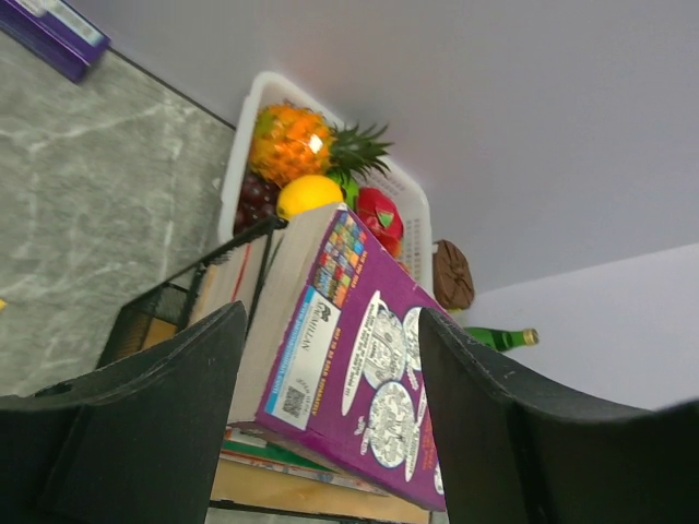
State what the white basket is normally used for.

It is normally used for holding or carrying things, such as fruit.

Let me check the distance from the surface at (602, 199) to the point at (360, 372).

22.5 in

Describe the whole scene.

A dark two-fingered gripper reaches toward a thick purple book resting on a black wire rack with other books. Behind it is a white basket holding a pineapple, a yellow fruit and other colourful fruit. A brown item and a green bottle are off to the right, near a pale wall.

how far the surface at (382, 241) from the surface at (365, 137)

5.6 in

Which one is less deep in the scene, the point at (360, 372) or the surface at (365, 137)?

the point at (360, 372)

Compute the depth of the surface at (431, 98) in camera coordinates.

20.7 in

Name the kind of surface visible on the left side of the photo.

A grey, marble-patterned surface

